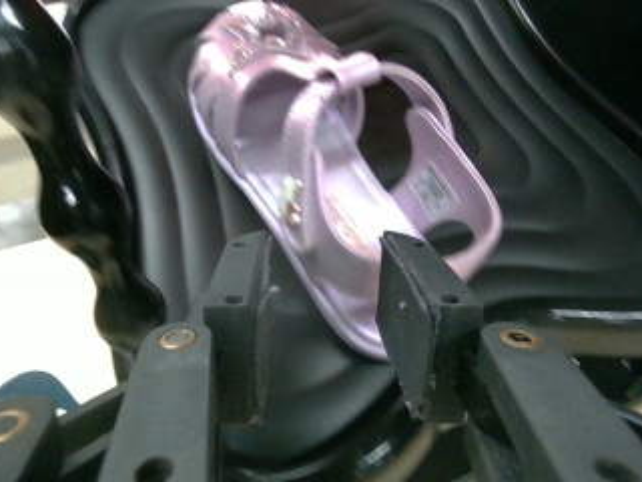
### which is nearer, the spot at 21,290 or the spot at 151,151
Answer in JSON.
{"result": "spot at 151,151"}

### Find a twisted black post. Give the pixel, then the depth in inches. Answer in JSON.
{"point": [61, 169], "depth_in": 2.8}

